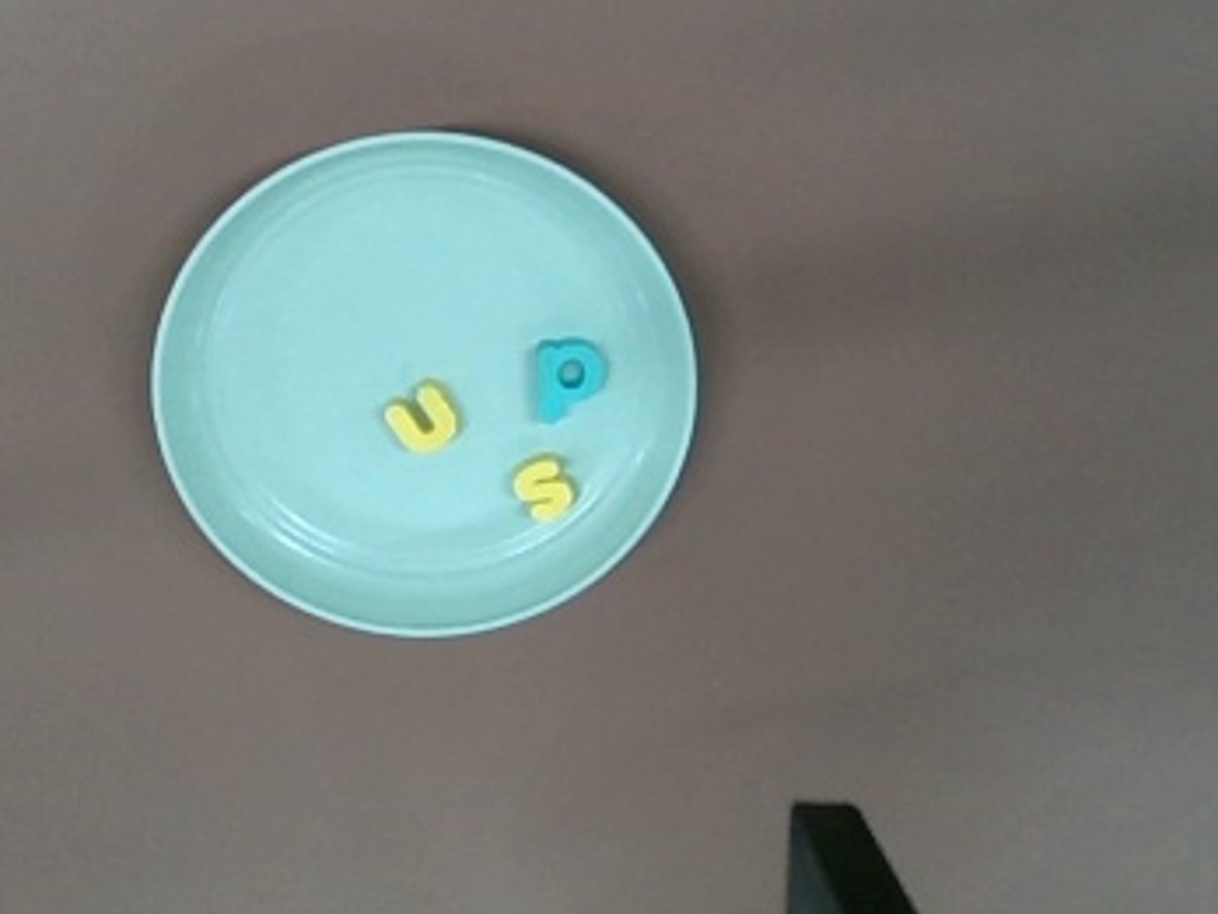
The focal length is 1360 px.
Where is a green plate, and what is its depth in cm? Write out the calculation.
Position in the image: (278, 407)
Edges: (152, 383), (698, 383)
Apparent size = 698 − 152 = 546 px
Real size ≈ 19.8 cm
Depth = focal length × real size / apparent size = 1360 × 19.8 / 546 = 49.3 cm
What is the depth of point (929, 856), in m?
0.60
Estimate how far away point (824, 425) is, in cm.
52.8
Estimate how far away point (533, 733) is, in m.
0.58
